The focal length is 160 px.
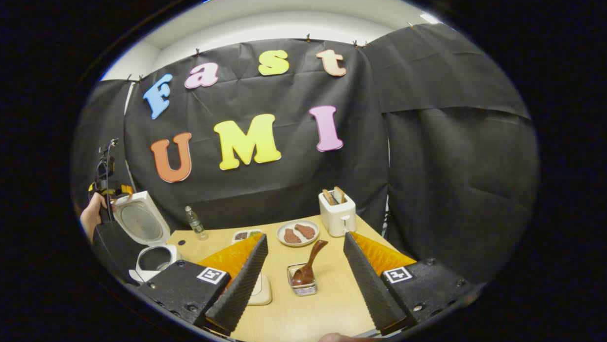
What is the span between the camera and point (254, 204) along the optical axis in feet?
2.850

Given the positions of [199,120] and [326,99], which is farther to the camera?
[326,99]

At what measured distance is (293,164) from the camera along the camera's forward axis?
0.900 m

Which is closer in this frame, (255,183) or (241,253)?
(241,253)

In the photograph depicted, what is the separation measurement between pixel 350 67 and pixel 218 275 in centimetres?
134.2

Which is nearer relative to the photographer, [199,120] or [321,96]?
[199,120]

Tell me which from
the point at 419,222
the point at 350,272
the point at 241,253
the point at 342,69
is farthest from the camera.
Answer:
the point at 342,69

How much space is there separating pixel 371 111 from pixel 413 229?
3.174 feet

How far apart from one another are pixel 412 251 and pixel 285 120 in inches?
52.14

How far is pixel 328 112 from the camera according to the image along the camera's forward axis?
3.000ft

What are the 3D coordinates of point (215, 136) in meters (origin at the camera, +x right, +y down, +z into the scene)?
(-0.512, -0.232, 0.798)

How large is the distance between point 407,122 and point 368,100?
330 millimetres

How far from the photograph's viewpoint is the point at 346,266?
0.436 metres

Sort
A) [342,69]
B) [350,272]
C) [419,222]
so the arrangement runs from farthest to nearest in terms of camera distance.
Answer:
[342,69], [419,222], [350,272]

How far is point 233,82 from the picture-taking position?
0.771 metres

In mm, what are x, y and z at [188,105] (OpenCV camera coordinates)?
(-716, -468, 704)

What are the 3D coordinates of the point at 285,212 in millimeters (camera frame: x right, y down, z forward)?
(-107, 280, 918)

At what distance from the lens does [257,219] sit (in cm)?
88.2

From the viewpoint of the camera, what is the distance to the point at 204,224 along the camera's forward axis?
2.641 ft

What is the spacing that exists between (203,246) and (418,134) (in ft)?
4.535

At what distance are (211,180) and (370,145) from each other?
104.1 cm

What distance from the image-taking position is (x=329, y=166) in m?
0.951

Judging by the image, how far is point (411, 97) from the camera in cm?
68.4
